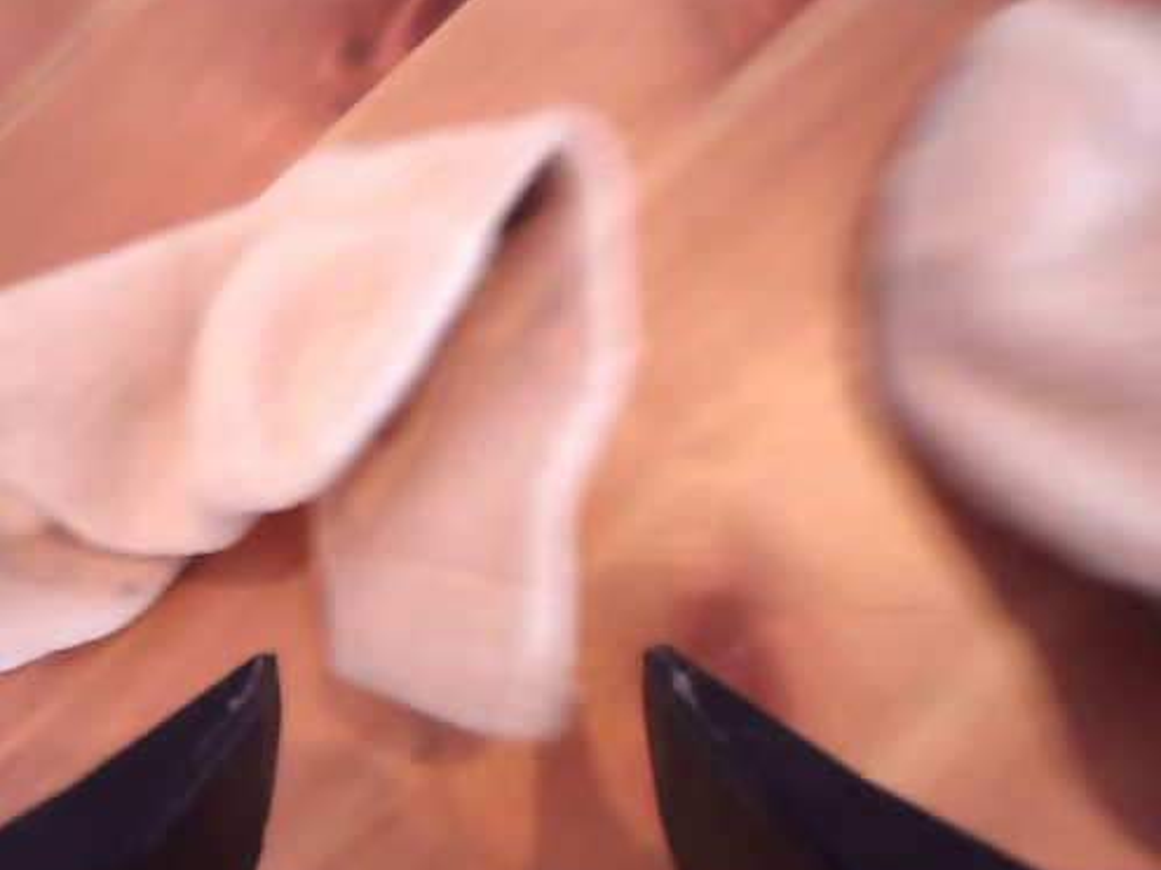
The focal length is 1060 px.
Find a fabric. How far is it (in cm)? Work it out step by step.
Pixel: (1016, 259)
Edge pixels: (1017, 5), (1017, 526)
Span in the image = 526 - 5 = 521 px
Real span ≈ 7.5 cm
Depth = focal length · real span / span in the image = 1060 · 7.5 / 521 = 15.3 cm
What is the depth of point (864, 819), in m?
0.088
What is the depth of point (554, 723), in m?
0.151
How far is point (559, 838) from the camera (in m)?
0.149
